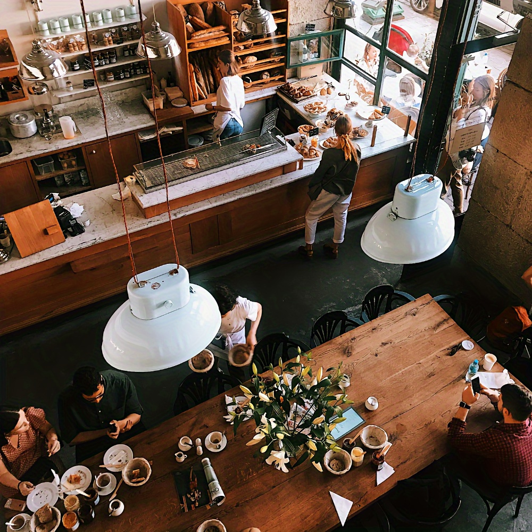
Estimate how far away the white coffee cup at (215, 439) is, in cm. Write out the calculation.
Endpoints: (204, 441), (225, 441)
True size ≈ 13.4 cm
Size in the image = 225 - 204 = 21 px
Focal length ≈ 520 px
Distance = focal length × true size / size in the image = 520 × 13.4 / 21 = 331.8 cm
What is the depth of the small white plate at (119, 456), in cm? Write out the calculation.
Endpoints: (127, 445), (106, 468)
True size ≈ 19.2 cm
Size in the image = √((127 - 106)² + (468 - 445)²) = 31 px
Distance = focal length × true size / size in the image = 520 × 19.2 / 31 = 322.1 cm
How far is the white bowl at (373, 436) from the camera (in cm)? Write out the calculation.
Endpoints: (359, 437), (387, 437)
True size ≈ 17.8 cm
Size in the image = 387 - 359 = 28 px
Distance = focal length × true size / size in the image = 520 × 17.8 / 28 = 330.6 cm
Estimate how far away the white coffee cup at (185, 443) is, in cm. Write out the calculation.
Endpoints: (185, 435), (185, 451)
True size ≈ 9.9 cm
Size in the image = 451 - 435 = 16 px
Distance = focal length × true size / size in the image = 520 × 9.9 / 16 = 321.8 cm
